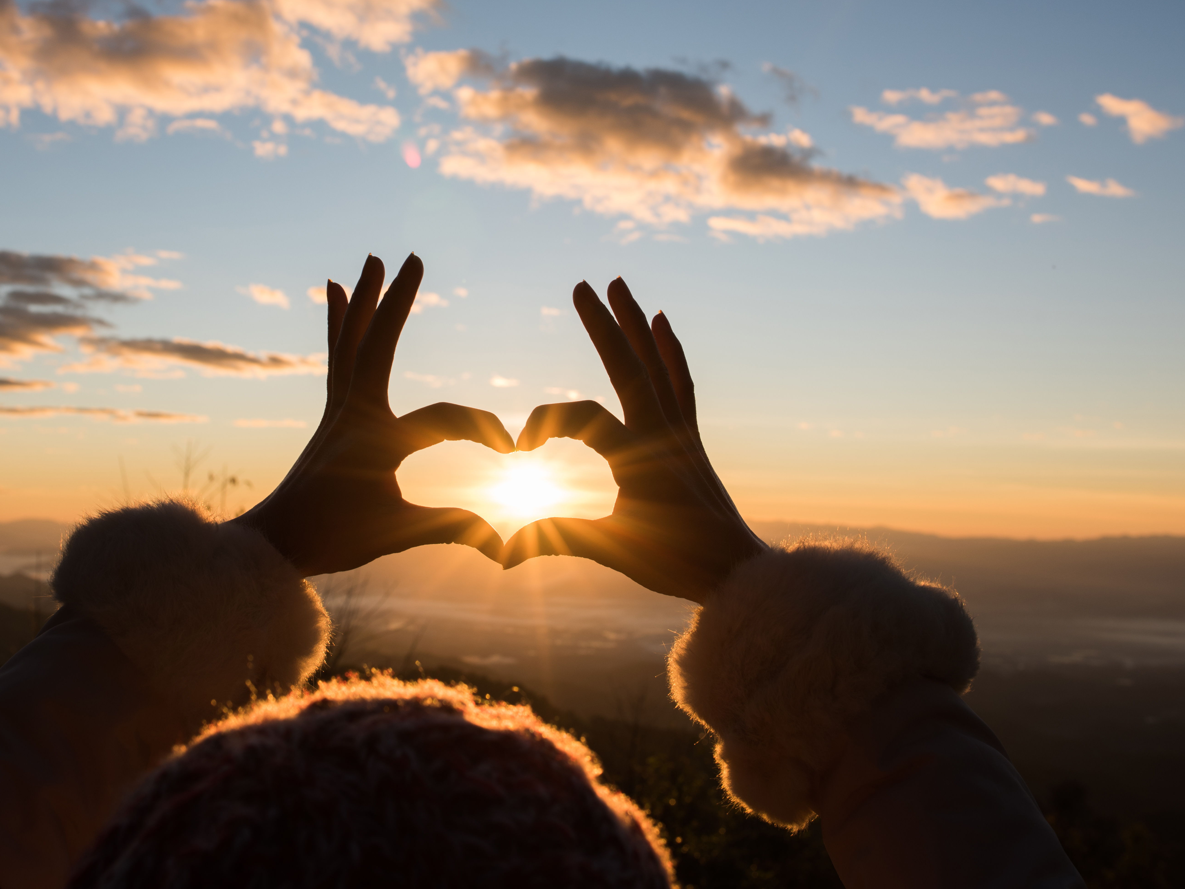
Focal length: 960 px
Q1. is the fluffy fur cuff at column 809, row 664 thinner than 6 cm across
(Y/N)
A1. N

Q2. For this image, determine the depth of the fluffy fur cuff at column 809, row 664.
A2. 46.4 cm

